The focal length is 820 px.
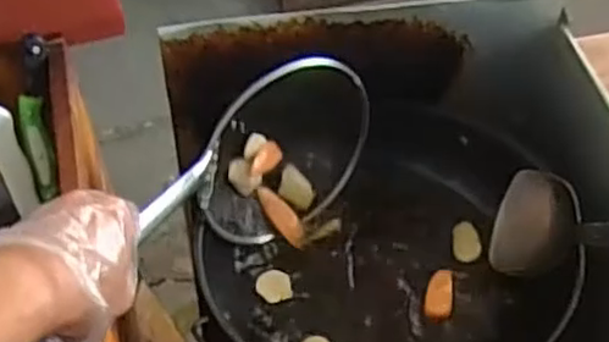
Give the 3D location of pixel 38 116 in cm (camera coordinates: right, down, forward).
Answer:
(-25.0, -5.1, 76.3)

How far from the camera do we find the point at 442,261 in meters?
0.790

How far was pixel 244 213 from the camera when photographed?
792 mm

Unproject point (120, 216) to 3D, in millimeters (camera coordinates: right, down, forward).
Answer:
(-112, 28, 492)

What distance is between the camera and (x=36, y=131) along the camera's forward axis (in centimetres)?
76.2

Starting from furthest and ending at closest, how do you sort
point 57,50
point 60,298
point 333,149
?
point 333,149
point 57,50
point 60,298

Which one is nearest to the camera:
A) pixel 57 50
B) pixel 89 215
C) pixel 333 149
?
pixel 89 215

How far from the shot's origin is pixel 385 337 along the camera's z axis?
28.96 inches

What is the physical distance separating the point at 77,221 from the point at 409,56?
42.9 cm

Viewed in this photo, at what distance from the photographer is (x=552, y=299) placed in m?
0.698

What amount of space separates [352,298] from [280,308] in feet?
0.227

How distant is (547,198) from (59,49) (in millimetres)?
461

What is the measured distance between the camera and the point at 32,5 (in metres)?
0.806

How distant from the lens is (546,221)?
70.9cm

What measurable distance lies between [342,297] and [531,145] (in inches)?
9.33

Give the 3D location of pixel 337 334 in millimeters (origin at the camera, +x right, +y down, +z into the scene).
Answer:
(30, 148, 739)

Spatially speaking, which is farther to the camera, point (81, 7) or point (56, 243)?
point (81, 7)

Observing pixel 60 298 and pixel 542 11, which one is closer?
pixel 60 298

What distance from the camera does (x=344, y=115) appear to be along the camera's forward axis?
0.851 meters

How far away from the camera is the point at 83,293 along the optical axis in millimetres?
446

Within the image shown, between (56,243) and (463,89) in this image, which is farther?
(463,89)

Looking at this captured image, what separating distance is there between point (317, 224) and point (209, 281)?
0.155m

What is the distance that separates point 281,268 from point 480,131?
0.803 ft
